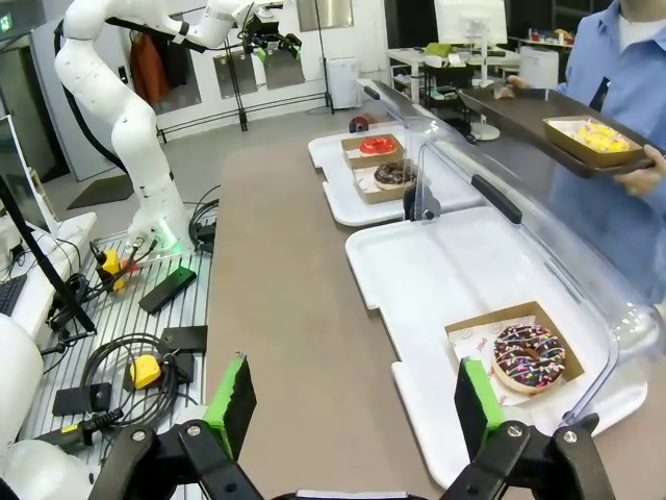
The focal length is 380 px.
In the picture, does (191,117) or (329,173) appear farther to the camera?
(191,117)

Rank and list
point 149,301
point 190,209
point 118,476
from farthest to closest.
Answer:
1. point 190,209
2. point 149,301
3. point 118,476

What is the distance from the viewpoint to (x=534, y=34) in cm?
342.0

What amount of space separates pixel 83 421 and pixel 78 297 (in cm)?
38.3

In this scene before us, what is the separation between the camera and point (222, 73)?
3.92 meters

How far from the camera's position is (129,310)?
81.8 centimetres

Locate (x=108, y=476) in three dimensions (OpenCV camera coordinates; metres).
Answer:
(-0.056, 0.055, 0.071)

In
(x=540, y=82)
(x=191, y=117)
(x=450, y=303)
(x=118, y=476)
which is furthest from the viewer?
(x=191, y=117)

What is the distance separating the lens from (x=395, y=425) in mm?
396

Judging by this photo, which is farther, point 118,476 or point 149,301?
point 149,301

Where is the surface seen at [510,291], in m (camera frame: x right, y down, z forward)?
(0.266, 0.048, 0.525)

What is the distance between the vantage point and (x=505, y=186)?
395 millimetres

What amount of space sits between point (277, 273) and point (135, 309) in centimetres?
43.4

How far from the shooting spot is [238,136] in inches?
154.43

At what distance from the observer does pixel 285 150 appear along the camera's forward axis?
41.16 inches

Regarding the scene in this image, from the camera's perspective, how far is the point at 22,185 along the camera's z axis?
27.92 inches

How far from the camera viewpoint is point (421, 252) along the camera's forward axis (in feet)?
2.03

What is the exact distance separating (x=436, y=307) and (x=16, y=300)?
1050mm

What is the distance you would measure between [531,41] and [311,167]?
411.9 centimetres

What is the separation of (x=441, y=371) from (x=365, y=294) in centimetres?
15.5

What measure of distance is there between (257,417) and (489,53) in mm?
3909

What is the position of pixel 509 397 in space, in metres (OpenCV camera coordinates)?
(0.203, 0.160, 0.383)

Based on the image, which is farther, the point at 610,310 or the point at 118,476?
the point at 610,310
